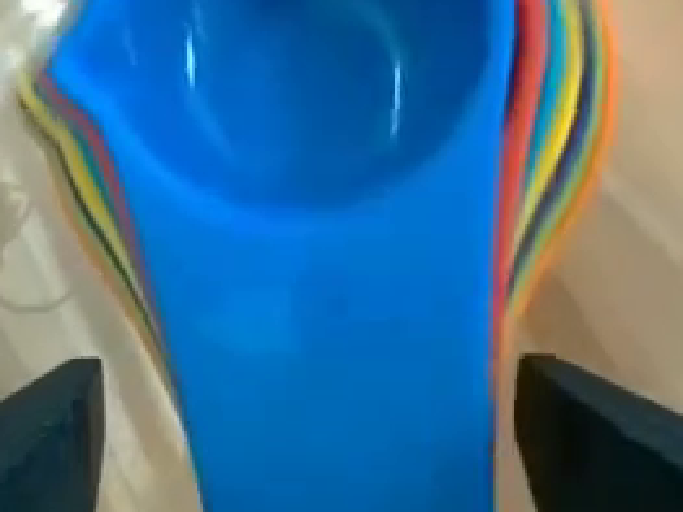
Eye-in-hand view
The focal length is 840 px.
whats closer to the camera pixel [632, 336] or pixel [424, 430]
pixel [424, 430]

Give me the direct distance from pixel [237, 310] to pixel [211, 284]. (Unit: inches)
0.2

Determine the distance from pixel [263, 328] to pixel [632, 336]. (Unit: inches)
3.5

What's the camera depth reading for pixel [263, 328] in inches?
4.5

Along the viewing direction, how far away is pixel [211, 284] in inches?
4.5

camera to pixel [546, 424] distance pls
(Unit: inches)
3.9

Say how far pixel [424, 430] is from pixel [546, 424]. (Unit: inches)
0.7

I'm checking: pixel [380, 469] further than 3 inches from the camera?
Yes.

